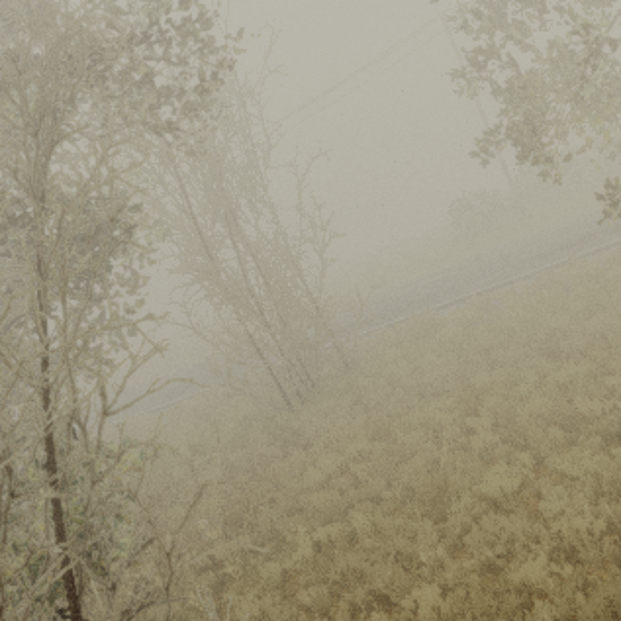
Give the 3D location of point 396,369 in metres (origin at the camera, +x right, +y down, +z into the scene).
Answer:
(2.37, 1.53, 16.88)

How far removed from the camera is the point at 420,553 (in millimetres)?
8550

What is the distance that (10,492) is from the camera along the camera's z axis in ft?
14.9

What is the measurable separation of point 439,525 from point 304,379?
8826 millimetres

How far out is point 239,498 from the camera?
13.5 m

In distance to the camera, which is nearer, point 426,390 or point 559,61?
point 559,61

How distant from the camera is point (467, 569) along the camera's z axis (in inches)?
309

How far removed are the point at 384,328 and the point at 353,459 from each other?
857cm

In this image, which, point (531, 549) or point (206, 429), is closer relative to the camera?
point (531, 549)

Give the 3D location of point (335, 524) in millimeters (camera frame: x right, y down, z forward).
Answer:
(441, 3309, 10102)

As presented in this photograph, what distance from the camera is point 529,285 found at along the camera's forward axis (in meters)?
19.0

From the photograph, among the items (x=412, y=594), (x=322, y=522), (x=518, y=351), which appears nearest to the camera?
(x=412, y=594)

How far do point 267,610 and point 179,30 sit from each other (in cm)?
869

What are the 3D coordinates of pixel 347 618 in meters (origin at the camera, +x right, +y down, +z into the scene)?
(0.49, 3.71, 7.92)

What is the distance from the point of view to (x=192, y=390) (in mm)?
27406

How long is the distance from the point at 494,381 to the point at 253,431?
6.87m

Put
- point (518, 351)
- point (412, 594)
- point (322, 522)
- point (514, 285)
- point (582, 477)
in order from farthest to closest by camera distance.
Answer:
point (514, 285) > point (518, 351) > point (322, 522) > point (582, 477) > point (412, 594)

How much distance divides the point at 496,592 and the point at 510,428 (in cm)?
367

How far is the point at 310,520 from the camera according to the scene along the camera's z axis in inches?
429

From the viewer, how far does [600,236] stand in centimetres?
2070

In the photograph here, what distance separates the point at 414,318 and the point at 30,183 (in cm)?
1502

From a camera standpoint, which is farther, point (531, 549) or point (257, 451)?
point (257, 451)

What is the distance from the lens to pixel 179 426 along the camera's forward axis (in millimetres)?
21349
